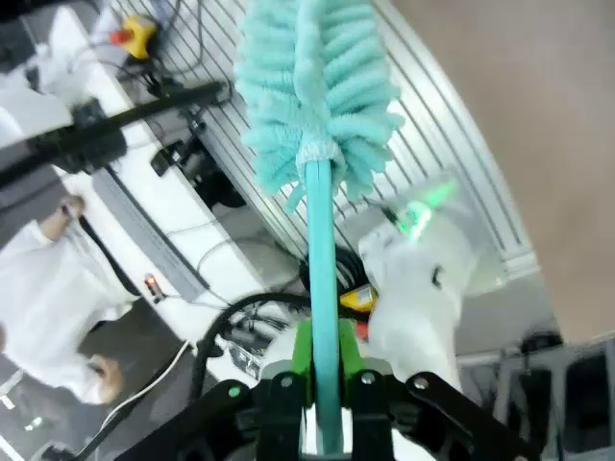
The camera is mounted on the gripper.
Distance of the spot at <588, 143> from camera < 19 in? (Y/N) Y.
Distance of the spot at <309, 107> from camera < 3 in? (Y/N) N.
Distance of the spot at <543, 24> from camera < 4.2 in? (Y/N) N.
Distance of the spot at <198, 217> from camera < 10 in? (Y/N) N.
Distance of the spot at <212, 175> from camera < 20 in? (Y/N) N.
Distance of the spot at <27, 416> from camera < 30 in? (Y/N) N.
